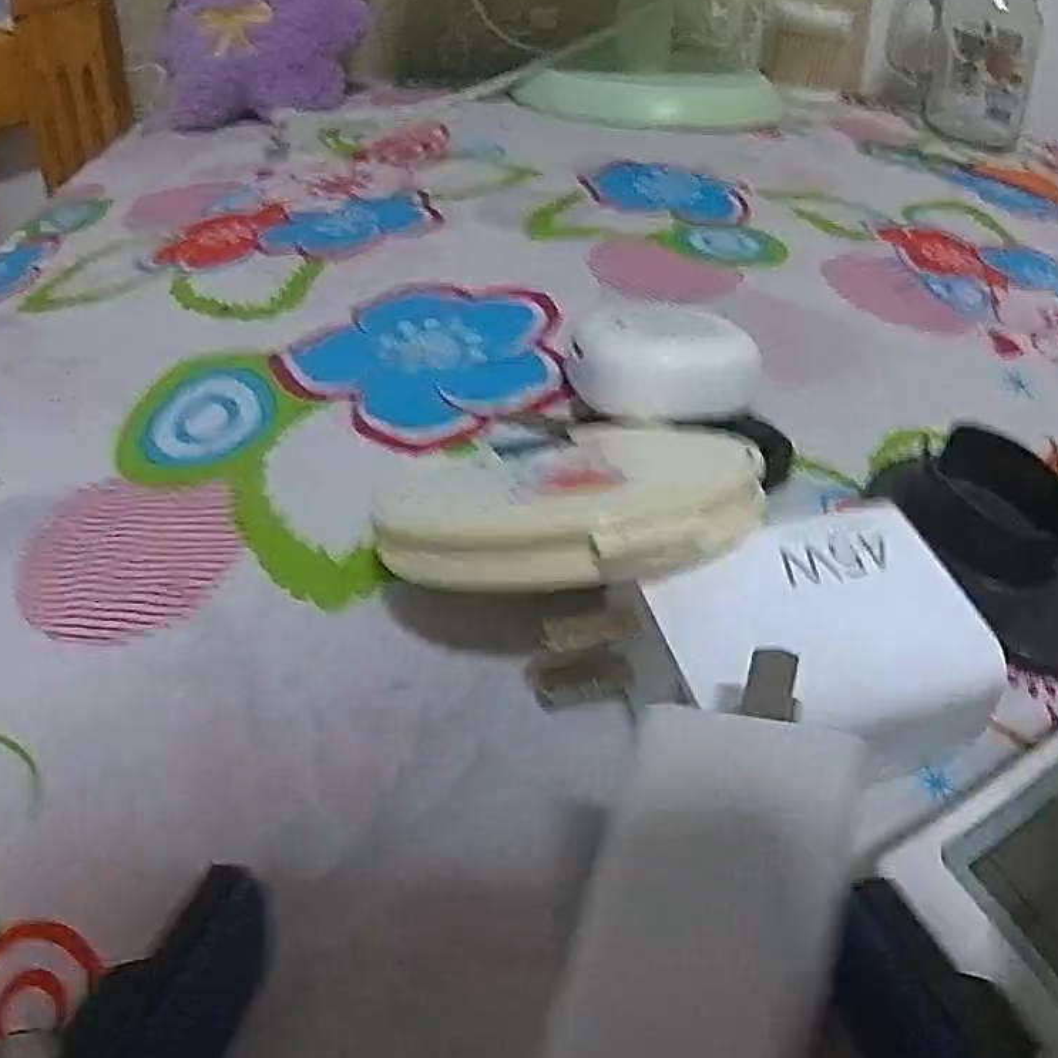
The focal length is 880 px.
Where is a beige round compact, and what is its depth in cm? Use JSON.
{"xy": [590, 507], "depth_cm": 14.0}
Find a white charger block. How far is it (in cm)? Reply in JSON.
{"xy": [692, 990], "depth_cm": 9.1}
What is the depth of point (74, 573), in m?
0.178
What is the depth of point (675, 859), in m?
0.098
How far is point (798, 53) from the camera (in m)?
0.479
